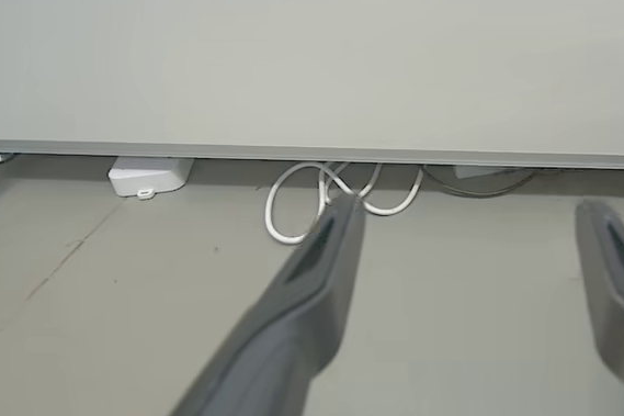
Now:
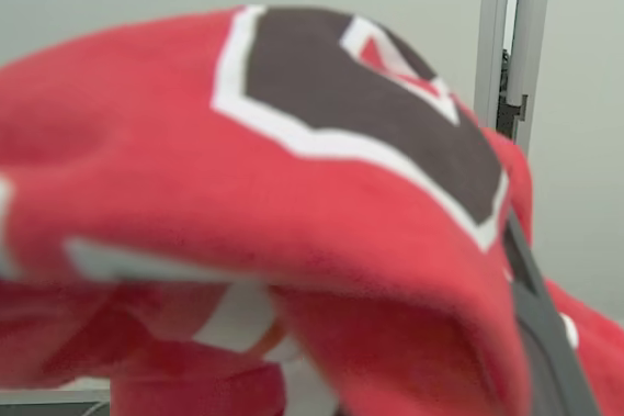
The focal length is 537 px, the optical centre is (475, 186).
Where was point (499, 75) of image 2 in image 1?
out of view
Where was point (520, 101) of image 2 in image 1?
out of view
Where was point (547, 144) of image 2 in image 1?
out of view
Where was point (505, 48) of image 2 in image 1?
out of view
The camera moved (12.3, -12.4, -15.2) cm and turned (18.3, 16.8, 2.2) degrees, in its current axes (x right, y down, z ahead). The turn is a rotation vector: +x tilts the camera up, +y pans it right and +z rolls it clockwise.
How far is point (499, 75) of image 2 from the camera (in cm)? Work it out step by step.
Match in image 1: out of view, so can't triangulate
Depth ~ 66.2 cm
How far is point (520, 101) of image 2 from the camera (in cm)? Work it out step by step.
Match in image 1: out of view, so can't triangulate
Depth ~ 67.2 cm
